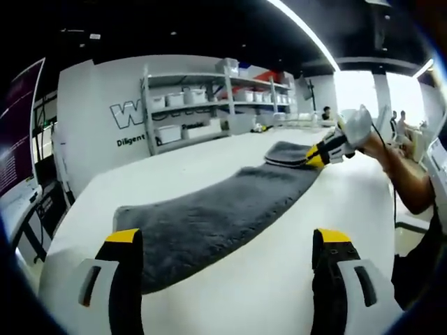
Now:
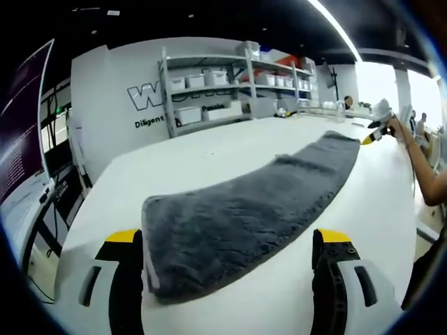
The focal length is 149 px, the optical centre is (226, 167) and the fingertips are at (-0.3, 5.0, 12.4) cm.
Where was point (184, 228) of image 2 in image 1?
[147, 233]
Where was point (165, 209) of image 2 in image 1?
[133, 218]
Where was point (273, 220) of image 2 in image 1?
[225, 226]
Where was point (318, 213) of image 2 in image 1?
[273, 218]
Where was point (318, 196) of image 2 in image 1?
[274, 202]
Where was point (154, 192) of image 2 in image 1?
[126, 203]
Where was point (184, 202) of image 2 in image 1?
[150, 211]
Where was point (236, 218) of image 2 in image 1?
[192, 224]
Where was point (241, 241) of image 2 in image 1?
[192, 243]
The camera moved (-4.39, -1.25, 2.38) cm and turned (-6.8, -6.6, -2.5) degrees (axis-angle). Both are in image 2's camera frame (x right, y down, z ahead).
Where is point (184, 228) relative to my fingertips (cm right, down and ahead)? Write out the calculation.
In image 1: (147, 233)
Lens distortion: too large to triangulate
Depth: about 18.5 cm
Right of the camera: about -5.7 cm
Down from the camera: about 8.3 cm
Offset = (right, down, depth) - fingertips = (-5.7, 8.3, 18.5) - (-0.3, 5.0, 12.4) = (-5.4, 3.3, 6.1) cm
If I closed now, would that point be between the fingertips? no
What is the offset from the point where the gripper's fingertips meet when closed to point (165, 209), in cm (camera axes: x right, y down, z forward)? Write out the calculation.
In image 1: (133, 218)
Lens distortion: too large to triangulate
Depth: about 21.2 cm
Right of the camera: about -9.6 cm
Down from the camera: about 6.6 cm
Offset = (right, down, depth) - fingertips = (-9.6, 6.6, 21.2) - (-0.3, 5.0, 12.4) = (-9.3, 1.6, 8.8) cm
If I closed now, would that point be between the fingertips? no
